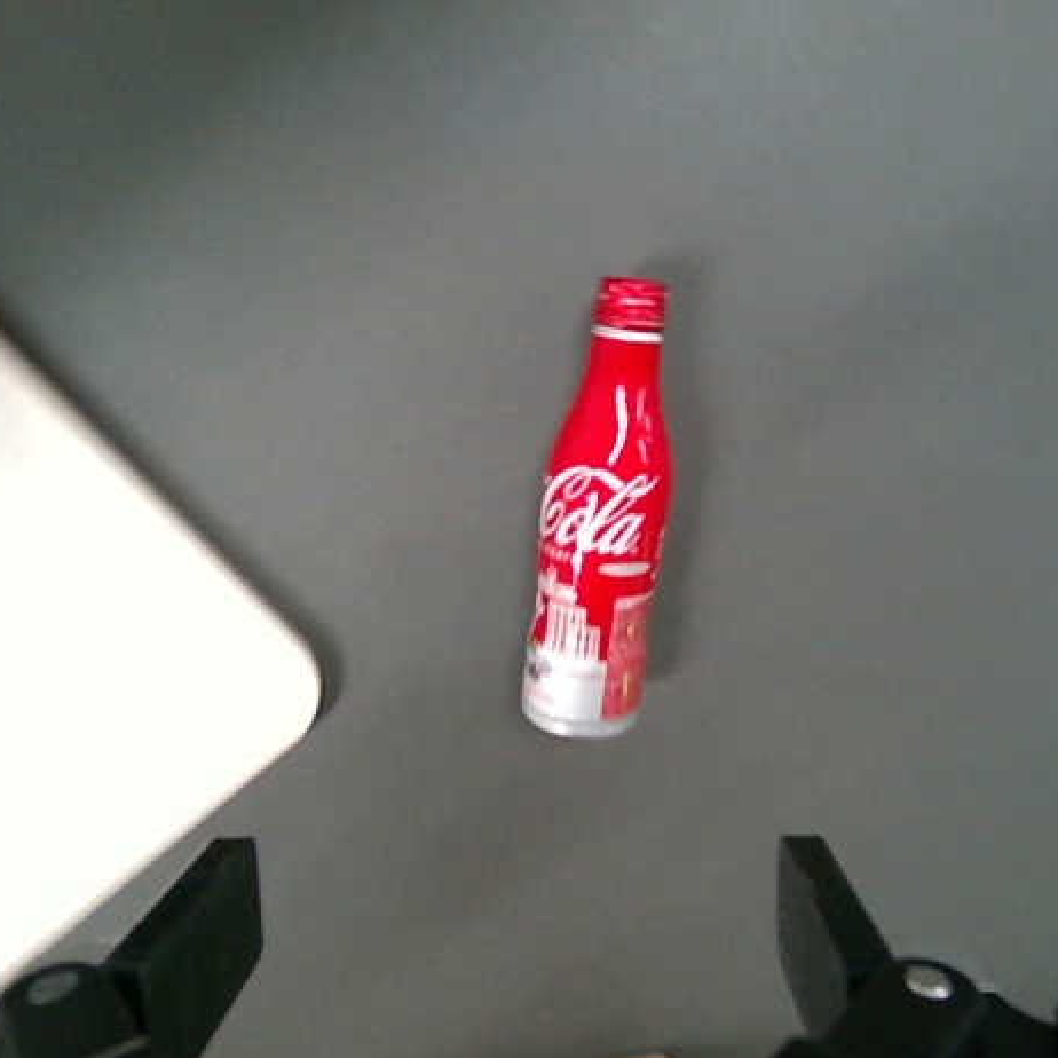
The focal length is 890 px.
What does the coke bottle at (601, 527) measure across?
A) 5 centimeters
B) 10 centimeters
A) 5 centimeters
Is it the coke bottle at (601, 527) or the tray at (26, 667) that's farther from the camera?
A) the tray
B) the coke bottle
A) the tray
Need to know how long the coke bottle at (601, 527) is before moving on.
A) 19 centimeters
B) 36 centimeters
A) 19 centimeters
